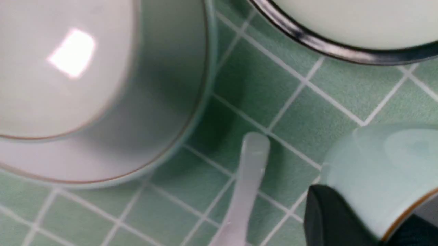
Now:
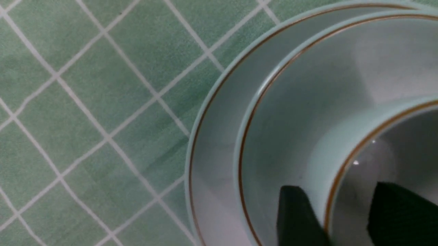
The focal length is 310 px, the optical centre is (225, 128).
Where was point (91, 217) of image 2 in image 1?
out of view
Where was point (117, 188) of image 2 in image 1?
out of view
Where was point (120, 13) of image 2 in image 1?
out of view
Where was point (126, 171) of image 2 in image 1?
out of view
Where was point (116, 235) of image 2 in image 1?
out of view
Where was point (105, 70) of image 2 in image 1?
out of view
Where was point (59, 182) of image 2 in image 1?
out of view
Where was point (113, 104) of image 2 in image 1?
out of view
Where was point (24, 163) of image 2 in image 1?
out of view
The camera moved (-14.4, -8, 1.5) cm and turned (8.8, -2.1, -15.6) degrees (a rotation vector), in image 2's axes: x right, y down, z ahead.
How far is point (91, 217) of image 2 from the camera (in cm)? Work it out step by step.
In image 1: out of view, so can't triangulate
Depth by eye ≈ 19.5 cm
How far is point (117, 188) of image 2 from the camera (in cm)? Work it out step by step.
In image 1: out of view, so can't triangulate
Depth by eye ≈ 19.1 cm
